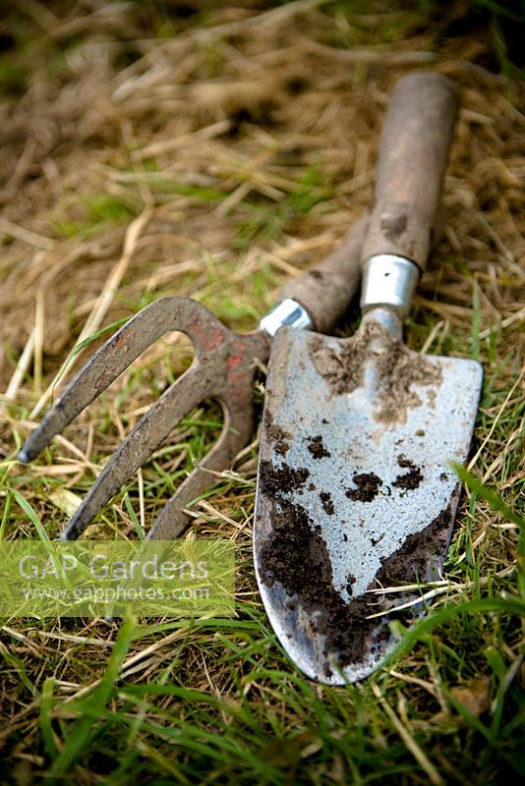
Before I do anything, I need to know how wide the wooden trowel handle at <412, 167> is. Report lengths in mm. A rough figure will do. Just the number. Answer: 30
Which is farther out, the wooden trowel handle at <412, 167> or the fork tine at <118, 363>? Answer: wooden trowel handle
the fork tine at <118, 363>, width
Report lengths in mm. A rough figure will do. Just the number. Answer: 12
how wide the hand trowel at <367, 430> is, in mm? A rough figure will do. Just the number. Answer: 83
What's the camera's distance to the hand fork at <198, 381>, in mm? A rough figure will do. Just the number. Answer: 442
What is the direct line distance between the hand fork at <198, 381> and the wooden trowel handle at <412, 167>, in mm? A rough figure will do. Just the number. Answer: 143
